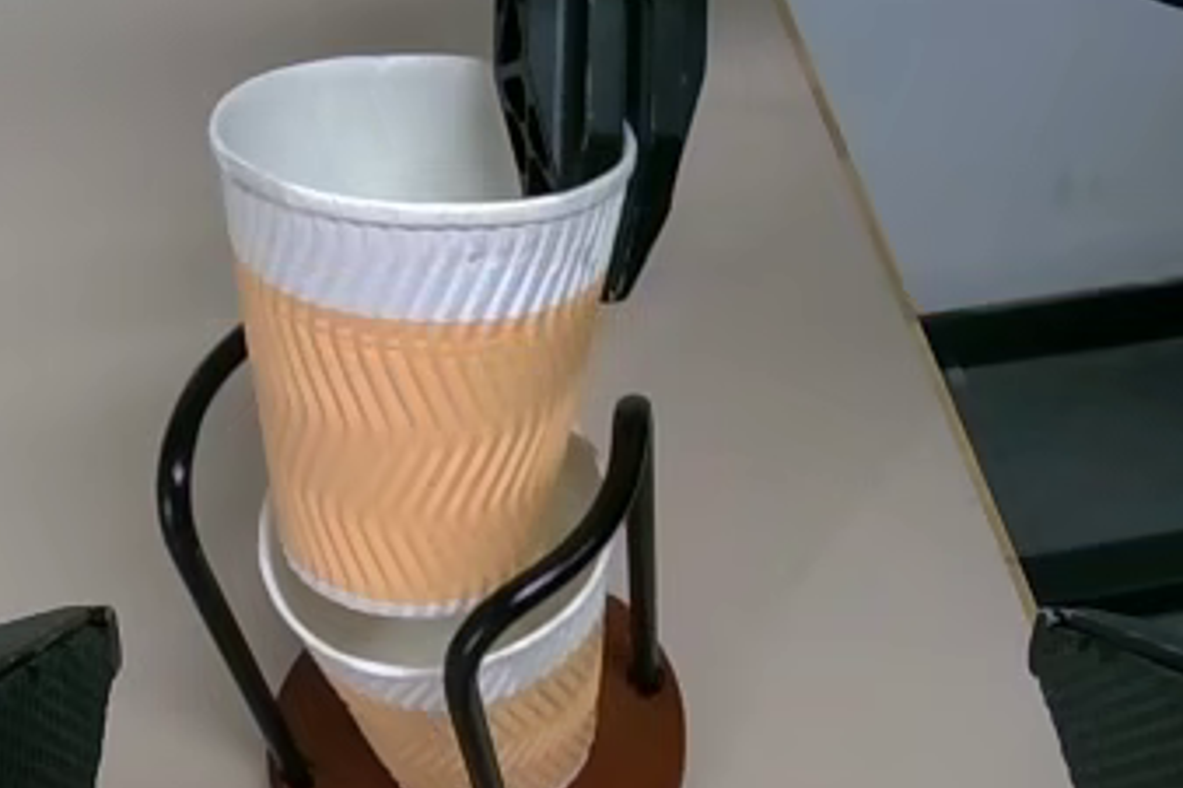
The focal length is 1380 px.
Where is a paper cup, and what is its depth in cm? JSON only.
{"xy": [414, 295], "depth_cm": 20.7}
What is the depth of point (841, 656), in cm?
34.7
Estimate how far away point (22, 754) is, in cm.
8.5
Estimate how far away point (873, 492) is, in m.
0.373
